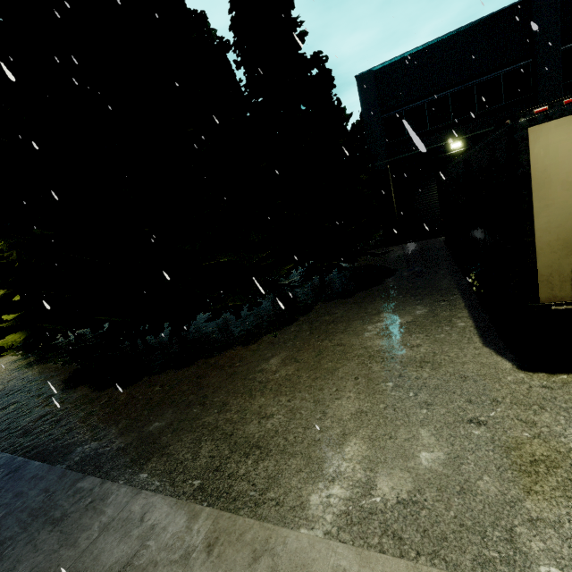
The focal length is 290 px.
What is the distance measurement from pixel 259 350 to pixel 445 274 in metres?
7.01

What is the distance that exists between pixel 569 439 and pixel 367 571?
270cm

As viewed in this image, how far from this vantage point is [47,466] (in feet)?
15.8

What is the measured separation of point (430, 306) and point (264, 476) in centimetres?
607

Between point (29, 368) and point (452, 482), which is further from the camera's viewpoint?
point (29, 368)

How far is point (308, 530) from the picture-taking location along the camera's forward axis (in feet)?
9.65

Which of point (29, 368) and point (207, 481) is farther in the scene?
point (29, 368)

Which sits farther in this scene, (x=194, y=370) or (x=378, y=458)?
(x=194, y=370)

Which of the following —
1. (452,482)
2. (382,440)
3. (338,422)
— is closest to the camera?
(452,482)

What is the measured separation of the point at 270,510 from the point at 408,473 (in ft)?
5.36

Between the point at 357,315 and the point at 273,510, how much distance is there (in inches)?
230

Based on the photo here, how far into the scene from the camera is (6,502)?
166 inches

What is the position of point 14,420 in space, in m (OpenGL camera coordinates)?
(-6.86, -3.40, -7.23)

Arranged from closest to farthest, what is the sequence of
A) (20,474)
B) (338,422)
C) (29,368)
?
(338,422) → (20,474) → (29,368)

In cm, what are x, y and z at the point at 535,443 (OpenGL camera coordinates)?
(282, -178, -323)

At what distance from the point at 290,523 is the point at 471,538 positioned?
1.70 m

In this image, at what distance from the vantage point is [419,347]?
582cm

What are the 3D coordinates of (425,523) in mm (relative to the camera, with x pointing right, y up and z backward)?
(1338, -2270, -2736)

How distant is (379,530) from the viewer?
278 centimetres

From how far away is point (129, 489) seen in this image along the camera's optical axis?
152 inches

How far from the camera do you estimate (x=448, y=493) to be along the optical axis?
2.95 metres

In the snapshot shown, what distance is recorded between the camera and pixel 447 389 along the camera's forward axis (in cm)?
444

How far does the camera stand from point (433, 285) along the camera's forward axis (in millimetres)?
9195
